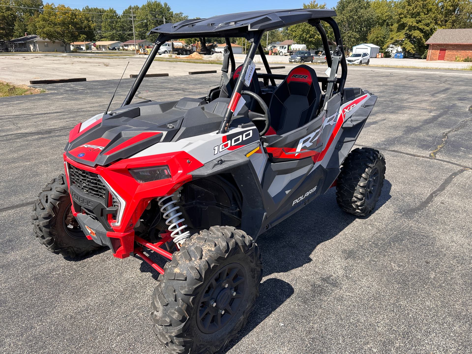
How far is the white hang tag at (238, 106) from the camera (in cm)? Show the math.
Edges: (242, 97), (234, 116)
Real size ≈ 15.4 cm
Size in the image = √((242 - 234)² + (116 - 97)²) = 21 px
Focal length ≈ 350 px
Depth = focal length · real size / size in the image = 350 · 15.4 / 21 = 256.7 cm
